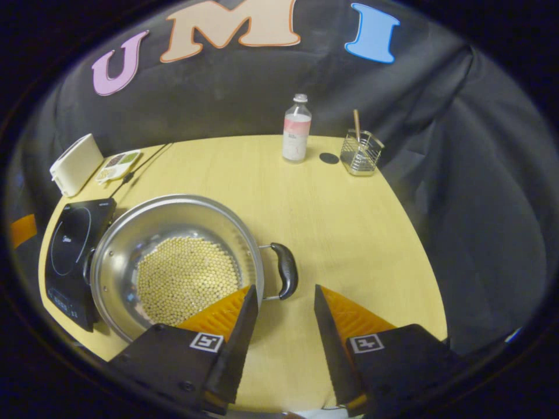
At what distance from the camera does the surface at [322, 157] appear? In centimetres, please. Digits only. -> 48.7
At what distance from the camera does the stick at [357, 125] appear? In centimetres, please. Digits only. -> 40.4
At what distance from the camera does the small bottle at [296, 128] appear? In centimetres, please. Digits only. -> 38.1
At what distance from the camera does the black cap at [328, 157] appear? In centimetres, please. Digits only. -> 49.1
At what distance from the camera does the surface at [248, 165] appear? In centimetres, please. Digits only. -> 44.8
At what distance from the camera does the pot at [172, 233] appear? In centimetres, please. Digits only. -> 28.5
